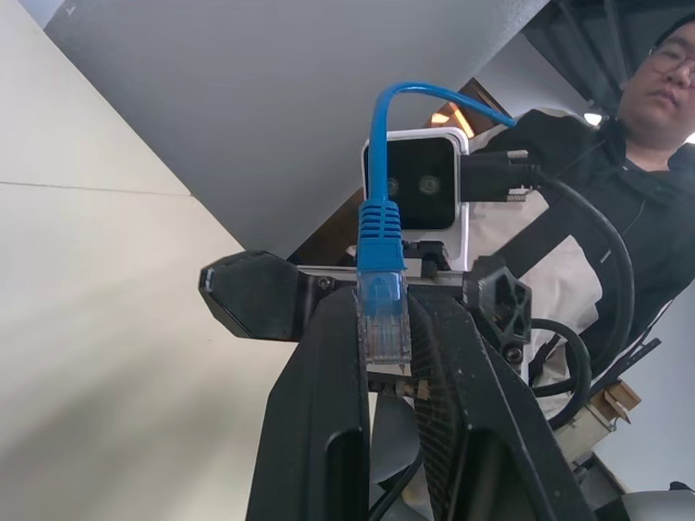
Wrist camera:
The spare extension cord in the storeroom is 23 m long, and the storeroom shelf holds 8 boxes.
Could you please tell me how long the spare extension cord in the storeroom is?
The spare extension cord is 23 m long.
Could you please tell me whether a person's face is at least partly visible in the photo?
Yes, a person's face is partly visible.
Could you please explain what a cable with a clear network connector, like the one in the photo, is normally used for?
It is normally used to connect devices to a wired computer network.
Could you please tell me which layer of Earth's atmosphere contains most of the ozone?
Most of the ozone is found in the stratosphere.
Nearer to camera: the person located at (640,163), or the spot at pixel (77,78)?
The spot at pixel (77,78).
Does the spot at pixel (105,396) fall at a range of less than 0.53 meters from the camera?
Yes.
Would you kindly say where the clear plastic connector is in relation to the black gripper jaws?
Between the black gripper jaws
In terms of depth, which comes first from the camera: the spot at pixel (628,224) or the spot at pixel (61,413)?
The spot at pixel (61,413).
